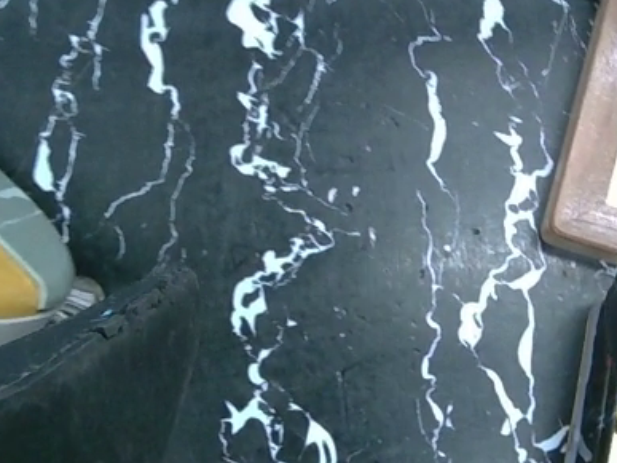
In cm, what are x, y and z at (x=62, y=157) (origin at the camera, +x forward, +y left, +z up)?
(36.5, 12.1, 3.8)

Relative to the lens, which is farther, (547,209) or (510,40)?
(510,40)

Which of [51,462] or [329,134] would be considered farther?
[329,134]

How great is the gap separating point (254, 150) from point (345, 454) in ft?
0.50

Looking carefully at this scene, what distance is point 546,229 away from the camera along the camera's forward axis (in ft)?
1.02

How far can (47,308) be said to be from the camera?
0.24m

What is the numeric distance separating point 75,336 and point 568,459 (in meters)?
0.26

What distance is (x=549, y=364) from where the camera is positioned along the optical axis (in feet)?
1.02

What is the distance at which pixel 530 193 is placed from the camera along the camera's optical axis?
1.079ft

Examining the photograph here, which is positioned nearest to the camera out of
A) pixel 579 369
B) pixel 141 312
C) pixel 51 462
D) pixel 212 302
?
pixel 51 462

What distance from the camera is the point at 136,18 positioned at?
0.38 meters

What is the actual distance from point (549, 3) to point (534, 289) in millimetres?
152

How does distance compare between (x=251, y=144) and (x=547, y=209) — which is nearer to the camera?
(x=547, y=209)

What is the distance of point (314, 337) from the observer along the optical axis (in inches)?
13.00

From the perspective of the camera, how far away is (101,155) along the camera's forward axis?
0.36 m

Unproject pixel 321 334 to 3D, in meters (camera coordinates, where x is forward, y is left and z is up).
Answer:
(0.330, -0.007, -0.048)

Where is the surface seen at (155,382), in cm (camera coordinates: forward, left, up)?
(12.9, 2.7, -2.7)

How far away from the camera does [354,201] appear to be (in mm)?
340

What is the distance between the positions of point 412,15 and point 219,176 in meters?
0.13

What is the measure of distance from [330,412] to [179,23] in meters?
0.21

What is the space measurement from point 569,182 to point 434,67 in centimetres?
9.5

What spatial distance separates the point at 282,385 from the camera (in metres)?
0.33

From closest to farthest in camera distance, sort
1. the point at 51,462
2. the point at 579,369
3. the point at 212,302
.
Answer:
1. the point at 51,462
2. the point at 579,369
3. the point at 212,302
